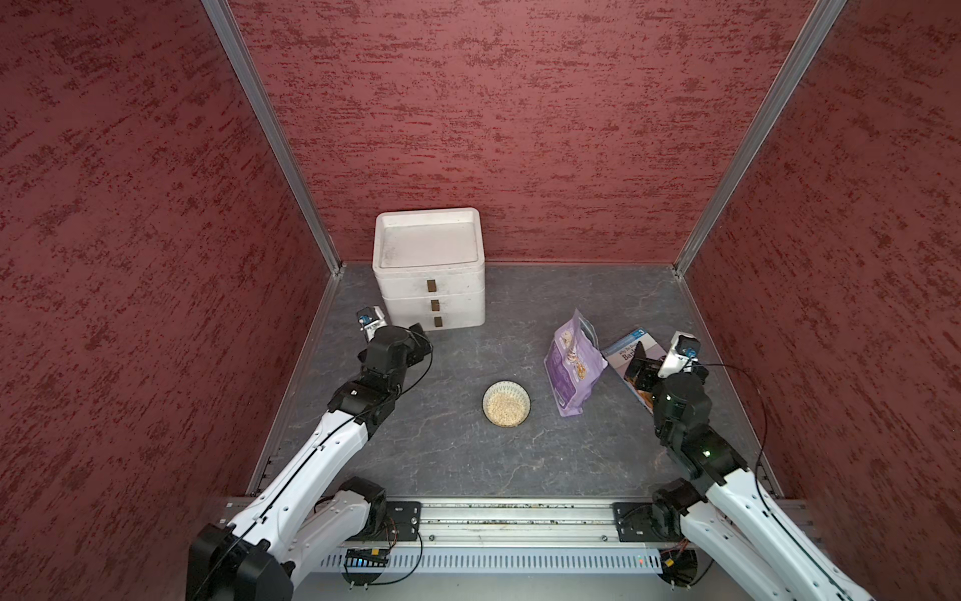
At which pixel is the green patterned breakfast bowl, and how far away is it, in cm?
(506, 403), 86.7 cm
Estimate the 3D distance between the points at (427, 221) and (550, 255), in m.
0.463
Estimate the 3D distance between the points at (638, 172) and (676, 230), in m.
0.278
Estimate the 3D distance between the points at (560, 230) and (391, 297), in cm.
57.1
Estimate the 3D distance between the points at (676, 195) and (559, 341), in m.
0.580
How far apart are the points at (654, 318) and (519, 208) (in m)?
0.528
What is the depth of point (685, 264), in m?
1.235
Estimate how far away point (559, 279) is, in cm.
120.9
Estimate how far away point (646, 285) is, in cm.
118.4
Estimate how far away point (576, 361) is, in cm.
82.0
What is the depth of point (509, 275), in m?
1.207
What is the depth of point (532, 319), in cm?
109.9
